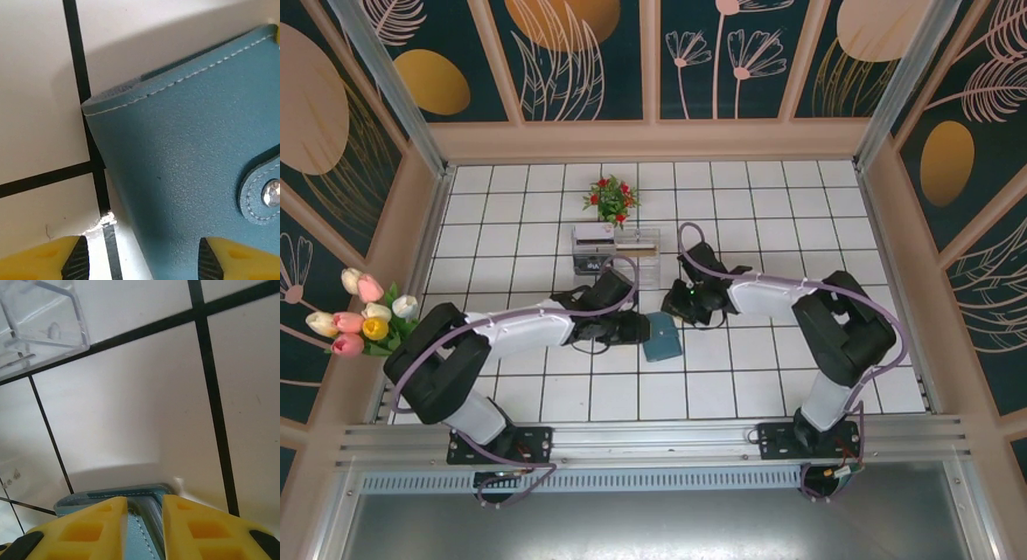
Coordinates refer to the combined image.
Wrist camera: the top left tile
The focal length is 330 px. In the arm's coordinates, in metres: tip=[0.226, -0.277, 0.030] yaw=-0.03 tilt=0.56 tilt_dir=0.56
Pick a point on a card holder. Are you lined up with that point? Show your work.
Card holder: pixel (208, 145)
Where the gripper would land: (112, 220)
Offset right in the picture ~ 0.022 m
Offset up in the picture ~ 0.028 m
Picture right, in the arm's axes = (cos(yaw), sin(yaw)) = (cos(-0.03), sin(-0.03)) = (1.000, -0.030)
Picture up, in the arm's axes = (-sin(yaw), cos(yaw)) = (0.030, 1.000)
Move = offset right * picture right + offset up * picture up = 0.022 * (1.000, -0.030) + 0.028 * (0.030, 1.000) = (0.023, 0.027) m
New position = tip + move = (0.226, -0.277) + (0.023, 0.027) = (0.249, -0.250) m
Length of the move = sqrt(0.023**2 + 0.027**2) = 0.035 m
Lined up (within 0.02 m)? 0.035 >= 0.02, so no
